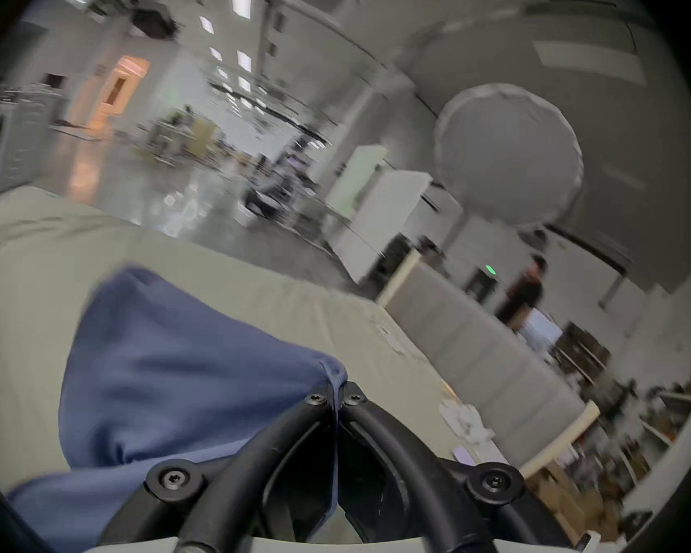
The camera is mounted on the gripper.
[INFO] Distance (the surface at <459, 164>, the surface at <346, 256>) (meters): 2.62
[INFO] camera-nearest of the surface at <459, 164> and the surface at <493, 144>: surface at <493, 144>
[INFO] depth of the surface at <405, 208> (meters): 2.78
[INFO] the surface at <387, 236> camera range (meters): 2.88
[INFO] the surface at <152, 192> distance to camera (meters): 2.18
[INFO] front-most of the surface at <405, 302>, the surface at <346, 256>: surface at <405, 302>
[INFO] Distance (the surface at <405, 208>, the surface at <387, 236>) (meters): 0.42
